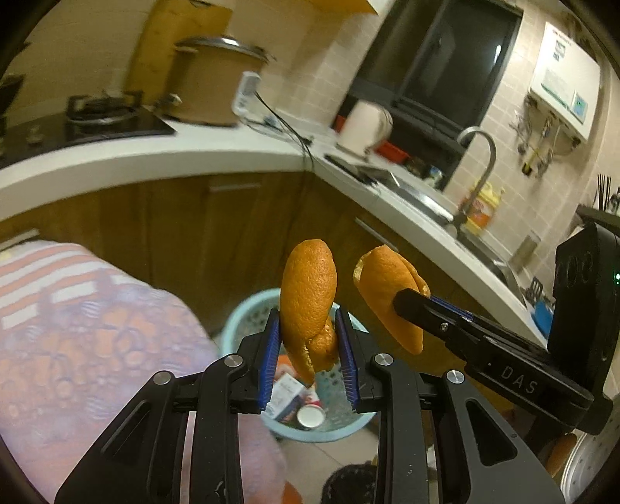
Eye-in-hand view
[request] distance the point at (297, 323) and the point at (394, 112)
In mm, please.
[reply] 1228 mm
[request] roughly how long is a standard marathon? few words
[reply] about 42.2 km
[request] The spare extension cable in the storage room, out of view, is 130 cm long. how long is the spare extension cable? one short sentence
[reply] The spare extension cable is 130 cm long.
[request] Say how far the light blue perforated trash basket at pixel (241, 321) is from the tap at pixel (493, 156). In mm, please.
[reply] 941 mm
[request] Compared with the light blue perforated trash basket at pixel (241, 321), is the tap at pixel (493, 156) closer to the camera?
[reply] No
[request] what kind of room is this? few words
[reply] a home kitchen
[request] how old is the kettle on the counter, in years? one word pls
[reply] Unknown
[request] Checking: how far is the point at (176, 366) from my camera right now, in mm?
[reply] 199 mm
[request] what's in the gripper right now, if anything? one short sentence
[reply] It has an orange-brown, rough-surfaced lump between its two fingers.
